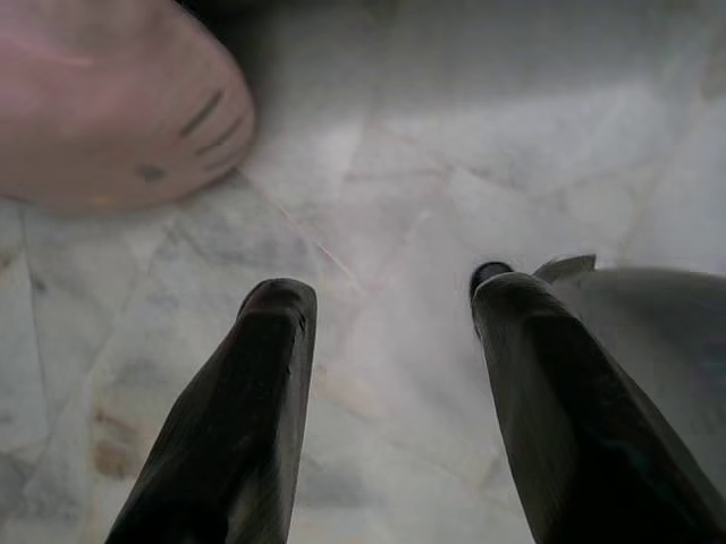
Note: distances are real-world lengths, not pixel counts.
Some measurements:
Question: Say how far the spot at (408, 366) is from the spot at (205, 275). No need to be exact.
Answer: 33 centimetres

Question: does the camera sit more than 100 centimetres from the spot at (439, 173)
Answer yes or no.
Answer: no

Question: What distance is the spot at (230, 288) from the camera at? No need to be exact.
Answer: 69 centimetres

Question: How far apart, point to point, are the spot at (439, 173) and the spot at (230, 92)? No need to be exact.
Answer: 29 centimetres

Question: How far does the spot at (408, 366) lie from the point of view of this shot? No need to be exact.
Answer: 65 centimetres

Question: Depth estimate for the spot at (423, 294), please. No need to be exact.
Answer: 64 centimetres

Question: the spot at (230, 92) or the spot at (205, 275) nearer to camera
Answer: the spot at (230, 92)

Question: Give me the depth of the spot at (110, 484). No need to be exact.
Answer: 74 centimetres

